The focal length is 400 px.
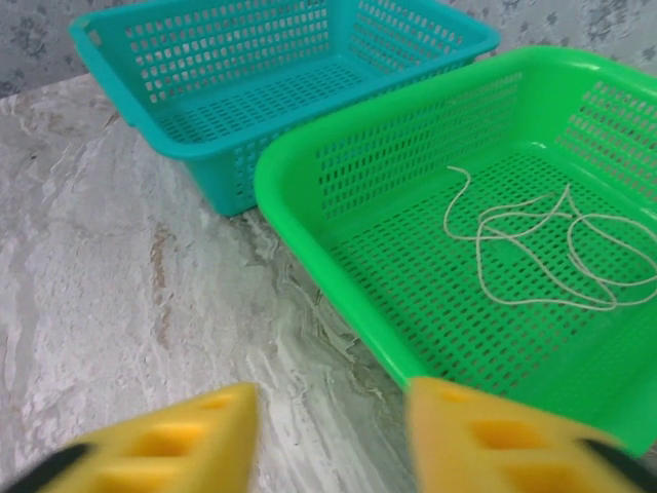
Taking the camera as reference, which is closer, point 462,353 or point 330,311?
point 462,353

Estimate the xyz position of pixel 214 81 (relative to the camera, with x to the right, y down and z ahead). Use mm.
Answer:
(-142, -202, 487)

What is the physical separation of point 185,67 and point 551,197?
420 mm

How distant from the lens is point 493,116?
0.403 metres

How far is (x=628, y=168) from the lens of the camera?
15.12 inches

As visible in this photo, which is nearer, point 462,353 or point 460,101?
point 462,353

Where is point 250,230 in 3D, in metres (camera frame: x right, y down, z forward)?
(-0.070, -0.015, 0.357)

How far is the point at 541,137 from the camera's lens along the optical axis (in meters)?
0.435

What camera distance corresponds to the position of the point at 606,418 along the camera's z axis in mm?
172

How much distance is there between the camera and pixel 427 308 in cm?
30.7

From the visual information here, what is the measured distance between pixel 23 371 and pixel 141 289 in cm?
9.1

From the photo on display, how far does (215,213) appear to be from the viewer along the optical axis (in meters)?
0.370

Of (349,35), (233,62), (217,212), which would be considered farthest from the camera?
(349,35)

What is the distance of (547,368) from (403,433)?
0.371ft

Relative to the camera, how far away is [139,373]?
10.73 inches

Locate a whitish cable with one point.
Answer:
(534,241)

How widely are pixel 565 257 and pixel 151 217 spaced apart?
368mm

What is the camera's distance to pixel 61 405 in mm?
257
